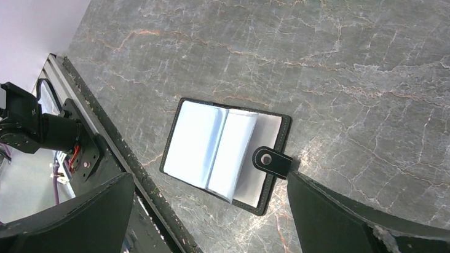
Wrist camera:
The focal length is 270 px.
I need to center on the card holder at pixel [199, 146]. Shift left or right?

Easy: left.

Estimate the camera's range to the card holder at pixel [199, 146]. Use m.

The camera is 0.315 m from the card holder at pixel [199, 146].

